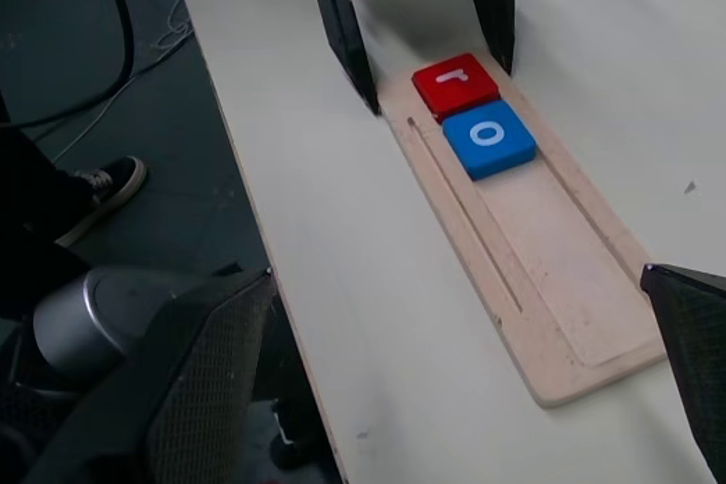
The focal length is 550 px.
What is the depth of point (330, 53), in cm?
28.9
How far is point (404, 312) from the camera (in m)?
0.204
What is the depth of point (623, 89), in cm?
24.7
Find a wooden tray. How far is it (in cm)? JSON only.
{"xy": [552, 262], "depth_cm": 20.1}
